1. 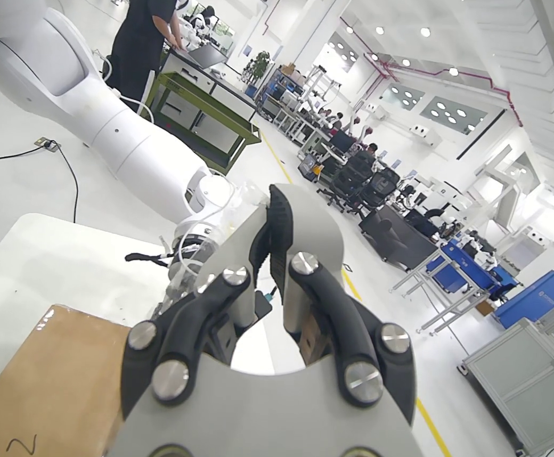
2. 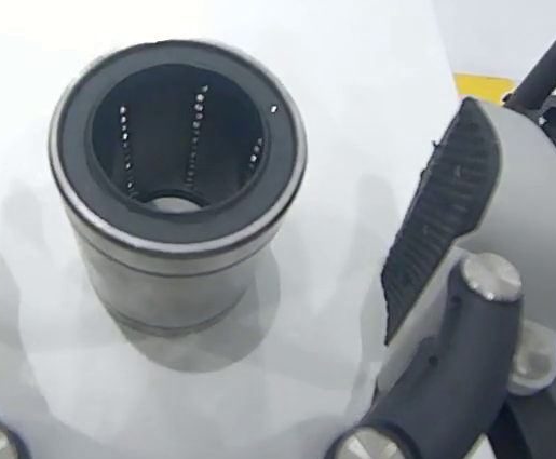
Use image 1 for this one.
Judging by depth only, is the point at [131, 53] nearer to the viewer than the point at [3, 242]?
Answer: No
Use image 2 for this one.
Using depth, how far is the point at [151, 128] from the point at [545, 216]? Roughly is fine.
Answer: Approx. 3 inches
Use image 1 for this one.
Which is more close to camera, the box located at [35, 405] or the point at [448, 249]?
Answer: The box located at [35, 405]
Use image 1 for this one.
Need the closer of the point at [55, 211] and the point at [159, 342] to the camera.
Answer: The point at [159, 342]
